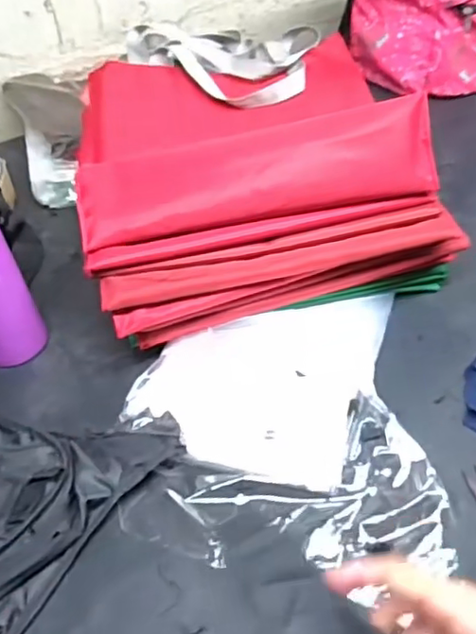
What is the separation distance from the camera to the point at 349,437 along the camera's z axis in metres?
0.575

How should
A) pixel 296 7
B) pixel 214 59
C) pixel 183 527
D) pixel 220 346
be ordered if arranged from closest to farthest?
pixel 183 527
pixel 220 346
pixel 214 59
pixel 296 7

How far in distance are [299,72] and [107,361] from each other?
0.490 meters

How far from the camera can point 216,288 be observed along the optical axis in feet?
2.072

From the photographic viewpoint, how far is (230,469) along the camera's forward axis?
0.566 m

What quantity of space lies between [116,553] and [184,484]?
0.084 m

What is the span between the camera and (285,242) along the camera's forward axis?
0.632 metres

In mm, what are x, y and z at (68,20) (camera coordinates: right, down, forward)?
(-301, -529, 1067)

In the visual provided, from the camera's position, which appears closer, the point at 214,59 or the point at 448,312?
the point at 448,312

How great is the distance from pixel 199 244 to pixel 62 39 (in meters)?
0.683

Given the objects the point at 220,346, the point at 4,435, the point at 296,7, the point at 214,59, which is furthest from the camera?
the point at 296,7

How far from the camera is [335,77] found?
836mm

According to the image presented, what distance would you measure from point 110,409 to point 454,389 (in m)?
0.366

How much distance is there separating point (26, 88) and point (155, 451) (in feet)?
2.351

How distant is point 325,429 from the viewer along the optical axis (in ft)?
1.918

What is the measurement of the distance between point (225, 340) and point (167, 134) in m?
0.326

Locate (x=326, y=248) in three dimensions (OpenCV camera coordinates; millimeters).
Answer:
(97, -76, 649)

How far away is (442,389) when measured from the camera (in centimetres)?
61.1

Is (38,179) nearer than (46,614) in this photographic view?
No

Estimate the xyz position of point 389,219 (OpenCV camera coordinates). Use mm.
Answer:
(165, -106, 638)

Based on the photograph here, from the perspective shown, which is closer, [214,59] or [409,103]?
[409,103]

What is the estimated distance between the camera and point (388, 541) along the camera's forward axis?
49.5 cm

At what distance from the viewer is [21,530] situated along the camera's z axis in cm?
52.0
